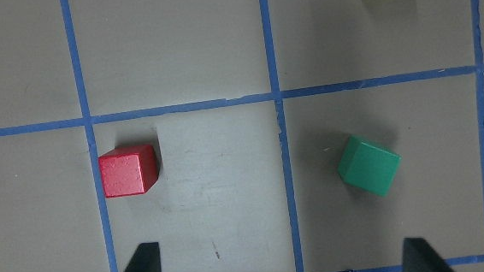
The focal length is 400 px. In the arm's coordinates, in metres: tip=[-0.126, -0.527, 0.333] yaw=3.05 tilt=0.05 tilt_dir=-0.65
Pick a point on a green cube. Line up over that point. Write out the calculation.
Green cube: at (368, 167)
Where the gripper would land: (270, 131)
Offset right in the image ≈ 0.111 m
Offset up in the image ≈ -0.035 m
Image right, in the arm's axes = (cos(yaw), sin(yaw)) = (cos(3.05), sin(3.05)) = (-0.996, 0.091)
Image up, in the arm's axes = (-sin(yaw), cos(yaw)) = (-0.091, -0.996)
Move = offset right × image right + offset up × image up = 0.111 × (-0.996, 0.091) + (-0.035) × (-0.091, -0.996) = (-0.107, 0.045) m
Target = tip + move = (-0.126, -0.527) + (-0.107, 0.045) = (-0.233, -0.482) m
Distance to move = √((-0.107)² + 0.045²) = 0.116 m
Lined up to begin with (within 0.02 m)? 0.116 ≥ 0.02, so no
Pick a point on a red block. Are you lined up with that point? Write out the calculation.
Red block: at (128, 168)
Where the gripper would land: (270, 131)
Offset right in the image ≈ -0.163 m
Offset up in the image ≈ -0.036 m
Image right, in the arm's axes = (cos(yaw), sin(yaw)) = (cos(3.05), sin(3.05)) = (-0.996, 0.091)
Image up, in the arm's axes = (-sin(yaw), cos(yaw)) = (-0.091, -0.996)
Move = offset right × image right + offset up × image up = -0.163 × (-0.996, 0.091) + (-0.036) × (-0.091, -0.996) = (0.166, 0.021) m
Target = tip + move = (-0.126, -0.527) + (0.166, 0.021) = (0.040, -0.506) m
Distance to move = √(0.166² + 0.021²) = 0.167 m
Lined up (within 0.02 m)? 0.167 ≥ 0.02, so no
